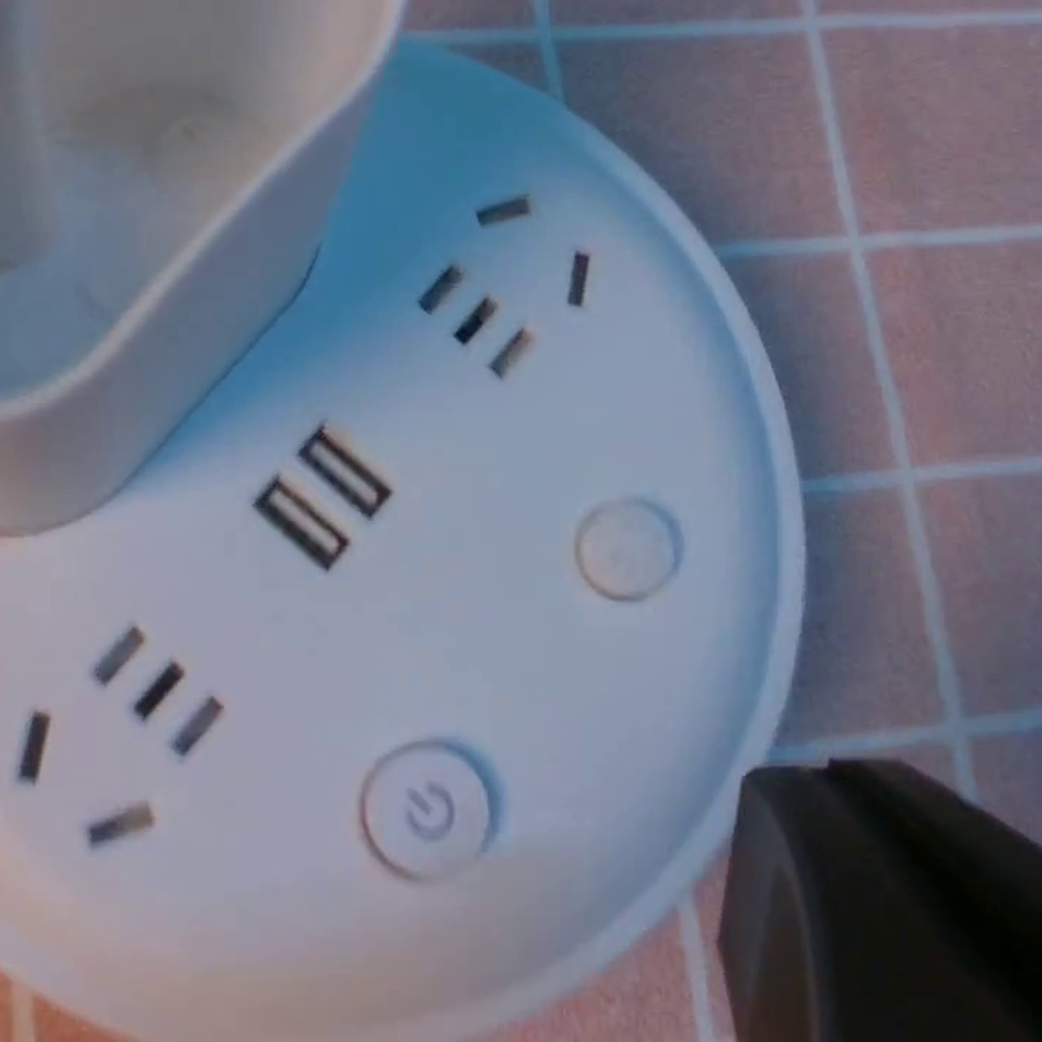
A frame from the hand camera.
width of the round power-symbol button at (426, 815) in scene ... 1.5 cm.
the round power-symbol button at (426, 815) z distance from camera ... 15.3 cm.
